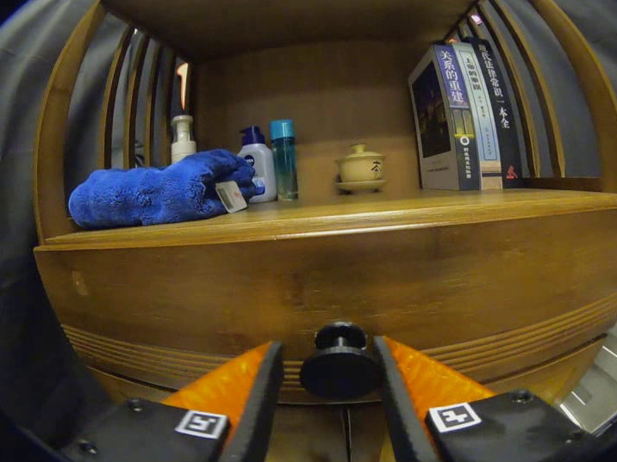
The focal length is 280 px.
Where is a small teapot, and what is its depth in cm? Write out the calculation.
Location: (362, 165)
Edges: (337, 164), (383, 161)
Size in pixels = sqrt((383 - 337)^2 + (164 - 161)^2) = 46 px
True size: about 7.2 cm
Depth = focal length * true size / size in pixels = 280 * 7.2 / 46 = 43.8 cm
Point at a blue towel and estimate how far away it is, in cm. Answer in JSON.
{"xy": [128, 197], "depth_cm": 19.5}
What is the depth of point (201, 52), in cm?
43.1
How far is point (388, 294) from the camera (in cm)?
16.5
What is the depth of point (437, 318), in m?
0.167
